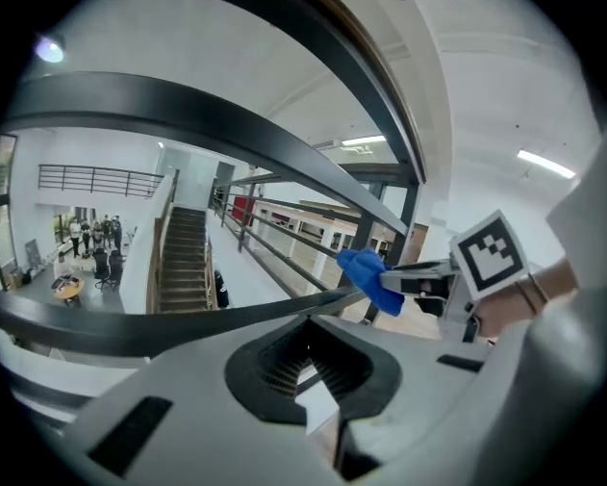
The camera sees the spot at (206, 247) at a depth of 402cm.
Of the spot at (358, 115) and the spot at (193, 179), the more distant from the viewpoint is the spot at (193, 179).
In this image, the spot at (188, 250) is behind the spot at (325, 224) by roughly 257cm.
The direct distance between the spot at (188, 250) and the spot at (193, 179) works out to 397cm.
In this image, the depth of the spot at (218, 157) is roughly 579cm.
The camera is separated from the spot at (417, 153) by 28cm.
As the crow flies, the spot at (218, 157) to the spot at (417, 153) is 802cm.
